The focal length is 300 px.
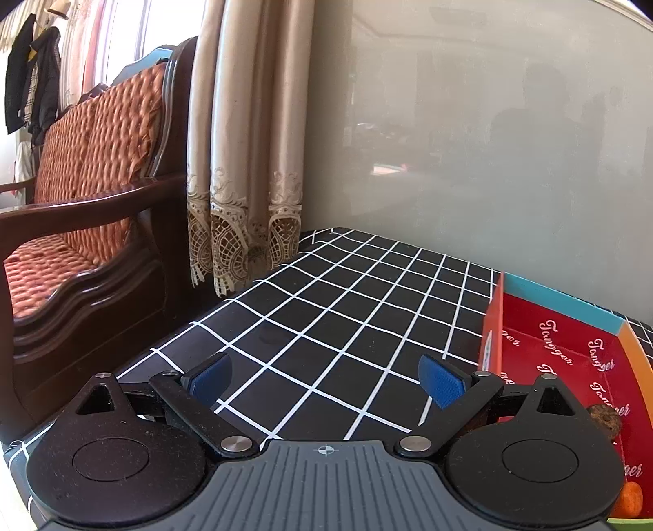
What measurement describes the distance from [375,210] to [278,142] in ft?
0.673

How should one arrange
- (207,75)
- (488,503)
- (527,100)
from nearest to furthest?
1. (488,503)
2. (527,100)
3. (207,75)

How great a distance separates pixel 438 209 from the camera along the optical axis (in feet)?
1.546

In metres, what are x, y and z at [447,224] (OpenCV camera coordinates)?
(0.200, -0.094, 0.472)

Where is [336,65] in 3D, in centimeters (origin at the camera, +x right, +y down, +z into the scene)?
(1.7, -38.9, 44.9)

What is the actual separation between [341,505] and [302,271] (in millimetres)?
311

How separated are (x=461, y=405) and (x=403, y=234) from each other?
18.36 inches

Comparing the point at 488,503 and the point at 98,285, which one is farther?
the point at 98,285

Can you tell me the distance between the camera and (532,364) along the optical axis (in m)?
0.227

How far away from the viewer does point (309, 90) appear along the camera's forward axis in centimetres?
48.9

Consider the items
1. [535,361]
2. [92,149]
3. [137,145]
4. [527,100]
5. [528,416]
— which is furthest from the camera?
[92,149]

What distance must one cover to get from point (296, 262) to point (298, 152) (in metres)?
0.227

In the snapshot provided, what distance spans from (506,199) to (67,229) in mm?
685

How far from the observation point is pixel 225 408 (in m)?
0.176

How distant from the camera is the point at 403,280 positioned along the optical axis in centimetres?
35.7

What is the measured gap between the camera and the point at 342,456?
0.189 feet

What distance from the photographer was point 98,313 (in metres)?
0.456

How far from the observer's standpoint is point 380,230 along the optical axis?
1.752 ft

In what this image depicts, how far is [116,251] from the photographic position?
0.573 meters

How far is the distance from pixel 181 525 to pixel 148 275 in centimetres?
62.1

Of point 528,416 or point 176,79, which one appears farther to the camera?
point 176,79

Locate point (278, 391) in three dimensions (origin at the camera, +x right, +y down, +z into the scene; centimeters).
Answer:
(-3.3, 7.4, 19.4)

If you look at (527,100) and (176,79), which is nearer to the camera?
(527,100)
